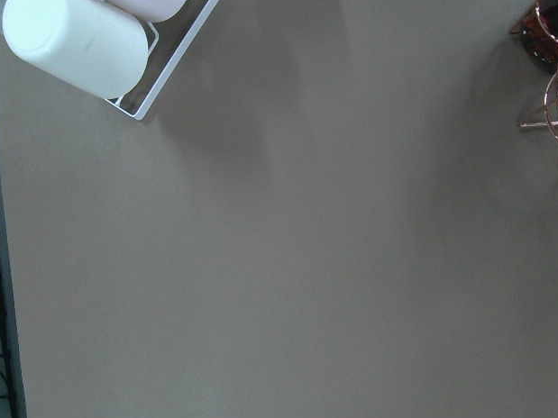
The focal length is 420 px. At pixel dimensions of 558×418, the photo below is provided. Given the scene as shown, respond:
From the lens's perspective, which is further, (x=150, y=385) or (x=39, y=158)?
(x=39, y=158)

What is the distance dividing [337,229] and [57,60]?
270 mm

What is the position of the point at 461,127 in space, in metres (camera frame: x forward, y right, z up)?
(0.397, 0.173, 0.078)

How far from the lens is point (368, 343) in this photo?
0.397 m

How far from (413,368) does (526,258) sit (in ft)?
0.477

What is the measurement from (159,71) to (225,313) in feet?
0.850

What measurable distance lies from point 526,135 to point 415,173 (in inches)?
4.23

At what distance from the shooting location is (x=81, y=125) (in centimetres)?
45.0

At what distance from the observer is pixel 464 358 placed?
0.384m

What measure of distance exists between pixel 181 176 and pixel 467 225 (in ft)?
0.931

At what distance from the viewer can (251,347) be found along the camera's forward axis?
0.412 m

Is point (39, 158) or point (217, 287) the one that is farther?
point (39, 158)

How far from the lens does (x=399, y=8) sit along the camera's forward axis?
16.21 inches

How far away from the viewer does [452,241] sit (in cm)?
39.2

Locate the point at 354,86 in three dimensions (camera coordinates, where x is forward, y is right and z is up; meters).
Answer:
(0.413, 0.075, 0.120)

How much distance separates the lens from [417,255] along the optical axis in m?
0.396

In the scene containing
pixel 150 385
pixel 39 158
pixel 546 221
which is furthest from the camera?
pixel 39 158

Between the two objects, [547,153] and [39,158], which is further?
[39,158]

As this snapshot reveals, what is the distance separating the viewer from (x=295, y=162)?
41.7 centimetres

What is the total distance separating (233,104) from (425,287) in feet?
0.854

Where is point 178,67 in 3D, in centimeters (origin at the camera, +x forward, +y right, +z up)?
(44.0, -10.5, 14.9)

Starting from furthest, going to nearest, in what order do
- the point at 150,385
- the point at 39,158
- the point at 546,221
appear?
1. the point at 39,158
2. the point at 150,385
3. the point at 546,221

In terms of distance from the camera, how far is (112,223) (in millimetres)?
439
